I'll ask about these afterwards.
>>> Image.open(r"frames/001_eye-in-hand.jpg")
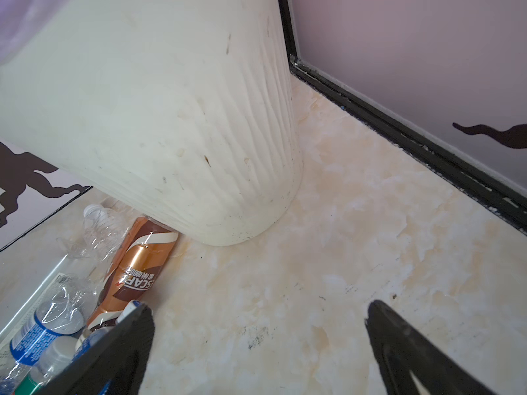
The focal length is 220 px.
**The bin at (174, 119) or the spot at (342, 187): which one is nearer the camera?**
The bin at (174, 119), it seems.

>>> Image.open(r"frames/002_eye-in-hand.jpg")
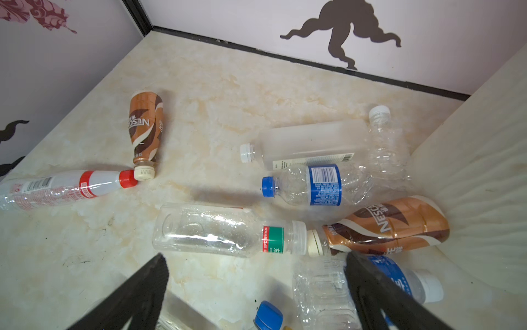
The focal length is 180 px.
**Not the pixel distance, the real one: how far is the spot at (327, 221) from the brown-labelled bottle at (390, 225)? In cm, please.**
About 8.4 cm apart.

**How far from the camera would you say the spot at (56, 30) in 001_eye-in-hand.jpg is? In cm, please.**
That's 8.5 cm.

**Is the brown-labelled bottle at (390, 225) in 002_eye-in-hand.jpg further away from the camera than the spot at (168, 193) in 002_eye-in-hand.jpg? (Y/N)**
N

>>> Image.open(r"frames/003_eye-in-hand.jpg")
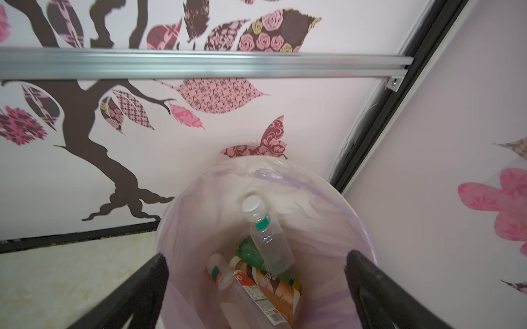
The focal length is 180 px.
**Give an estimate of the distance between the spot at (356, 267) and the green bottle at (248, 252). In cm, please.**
About 34.4 cm apart.

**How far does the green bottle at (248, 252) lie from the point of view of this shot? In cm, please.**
The green bottle at (248, 252) sits about 39.2 cm away.

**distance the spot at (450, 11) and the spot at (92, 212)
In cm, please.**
They're about 84.8 cm apart.

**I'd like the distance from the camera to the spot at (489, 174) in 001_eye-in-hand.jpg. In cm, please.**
Maybe 27.0 cm.

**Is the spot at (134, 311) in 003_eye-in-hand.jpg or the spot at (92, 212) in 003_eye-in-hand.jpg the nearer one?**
The spot at (134, 311) in 003_eye-in-hand.jpg is nearer the lens.

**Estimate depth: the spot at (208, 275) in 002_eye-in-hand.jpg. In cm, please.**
Its depth is about 27.3 cm.

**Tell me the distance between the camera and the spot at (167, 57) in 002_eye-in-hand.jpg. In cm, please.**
The camera is 50.6 cm from the spot at (167, 57) in 002_eye-in-hand.jpg.

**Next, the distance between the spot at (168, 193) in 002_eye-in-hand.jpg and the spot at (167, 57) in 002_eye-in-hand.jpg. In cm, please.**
Looks like 36.7 cm.

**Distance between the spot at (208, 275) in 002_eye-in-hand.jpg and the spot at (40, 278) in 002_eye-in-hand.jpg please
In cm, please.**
My estimate is 27.5 cm.

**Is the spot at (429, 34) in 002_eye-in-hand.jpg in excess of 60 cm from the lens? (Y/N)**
N

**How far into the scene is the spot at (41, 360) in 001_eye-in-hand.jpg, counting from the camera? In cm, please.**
I'd estimate 25.0 cm.

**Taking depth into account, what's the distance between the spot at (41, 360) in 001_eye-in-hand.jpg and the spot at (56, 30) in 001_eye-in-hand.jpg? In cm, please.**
Roughly 33.0 cm in a straight line.

